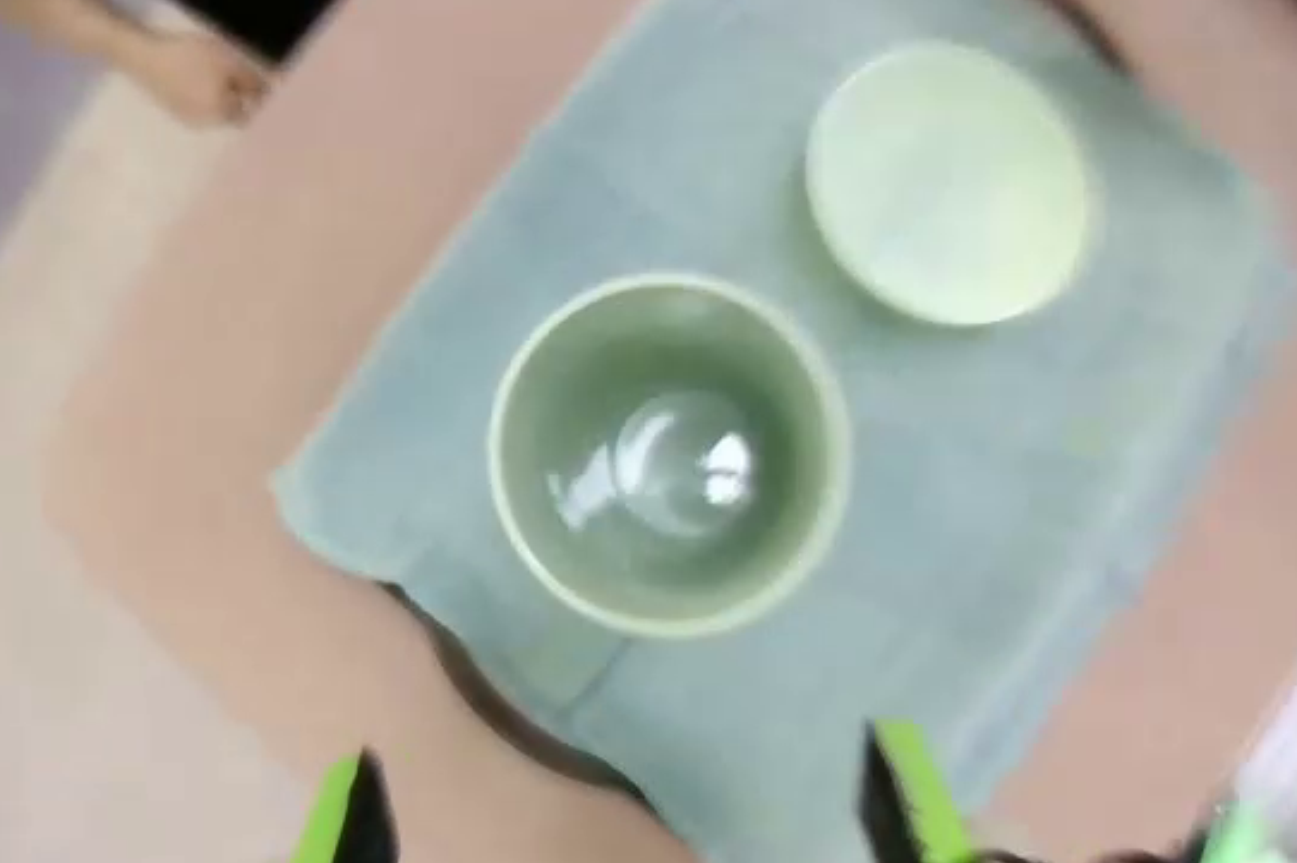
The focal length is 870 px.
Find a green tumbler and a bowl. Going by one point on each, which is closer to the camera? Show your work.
Green tumbler: at (670, 459), depth: about 36.3 cm
Bowl: at (950, 178), depth: about 30.3 cm
Compare the depths: 30.3 < 36.3
Answer: bowl
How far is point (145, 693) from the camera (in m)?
1.359
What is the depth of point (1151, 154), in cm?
32.5
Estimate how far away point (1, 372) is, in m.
1.431
